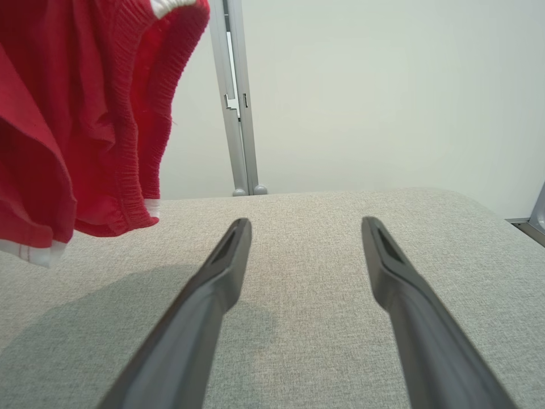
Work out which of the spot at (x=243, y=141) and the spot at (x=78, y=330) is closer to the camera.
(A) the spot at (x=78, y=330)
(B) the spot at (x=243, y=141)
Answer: A
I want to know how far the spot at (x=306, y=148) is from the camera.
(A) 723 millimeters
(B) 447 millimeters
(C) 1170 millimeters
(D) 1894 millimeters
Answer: A
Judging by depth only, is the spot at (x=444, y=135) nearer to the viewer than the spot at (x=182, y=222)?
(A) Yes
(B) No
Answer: B
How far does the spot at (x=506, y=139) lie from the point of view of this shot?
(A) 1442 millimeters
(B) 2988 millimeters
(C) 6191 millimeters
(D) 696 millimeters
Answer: D
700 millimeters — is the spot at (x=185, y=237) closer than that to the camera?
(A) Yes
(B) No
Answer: A
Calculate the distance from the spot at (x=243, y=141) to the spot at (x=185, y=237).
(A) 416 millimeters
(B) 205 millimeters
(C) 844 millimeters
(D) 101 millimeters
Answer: A
